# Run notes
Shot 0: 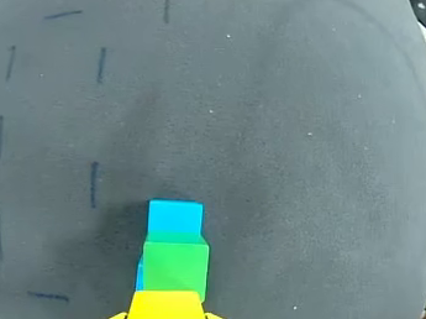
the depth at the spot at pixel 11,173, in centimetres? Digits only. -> 15
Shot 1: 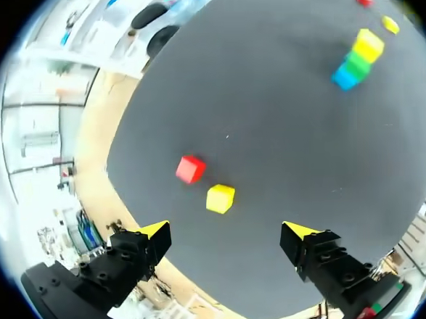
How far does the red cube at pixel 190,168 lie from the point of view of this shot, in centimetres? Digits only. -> 23
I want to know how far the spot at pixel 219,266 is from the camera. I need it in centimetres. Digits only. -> 25
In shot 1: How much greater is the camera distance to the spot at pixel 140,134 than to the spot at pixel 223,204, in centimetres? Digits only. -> 10
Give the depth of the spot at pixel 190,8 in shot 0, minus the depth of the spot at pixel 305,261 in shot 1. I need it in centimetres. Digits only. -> 14
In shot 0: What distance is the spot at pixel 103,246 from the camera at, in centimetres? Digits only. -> 16
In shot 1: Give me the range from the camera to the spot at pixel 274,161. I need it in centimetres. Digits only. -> 20
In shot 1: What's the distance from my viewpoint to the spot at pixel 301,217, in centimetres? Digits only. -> 19
